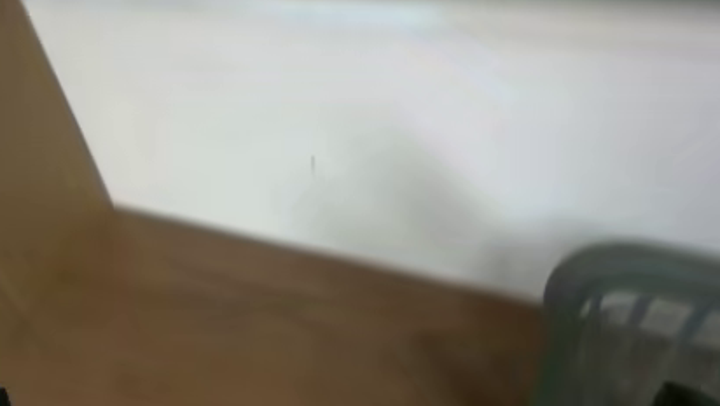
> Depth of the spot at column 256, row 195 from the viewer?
76.6cm
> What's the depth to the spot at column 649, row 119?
55.4cm
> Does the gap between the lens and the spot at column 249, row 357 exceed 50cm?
Yes
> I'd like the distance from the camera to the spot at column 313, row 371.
67.9cm
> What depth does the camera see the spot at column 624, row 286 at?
45.4cm
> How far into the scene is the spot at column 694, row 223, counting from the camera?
61.3cm
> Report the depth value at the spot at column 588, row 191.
62.2cm
